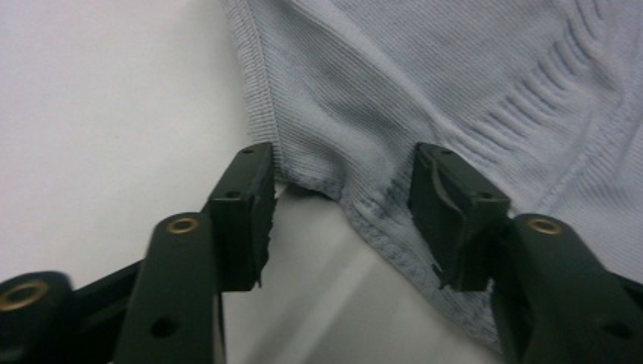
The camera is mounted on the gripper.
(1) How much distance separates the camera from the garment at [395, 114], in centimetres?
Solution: 11.4 centimetres
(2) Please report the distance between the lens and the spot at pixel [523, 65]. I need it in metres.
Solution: 0.148 metres
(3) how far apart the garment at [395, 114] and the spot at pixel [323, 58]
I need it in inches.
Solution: 1.2 inches
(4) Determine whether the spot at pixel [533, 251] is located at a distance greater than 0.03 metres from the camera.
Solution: yes
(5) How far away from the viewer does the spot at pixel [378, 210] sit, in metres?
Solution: 0.121 metres
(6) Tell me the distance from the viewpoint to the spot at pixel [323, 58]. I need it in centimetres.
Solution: 11.4 centimetres
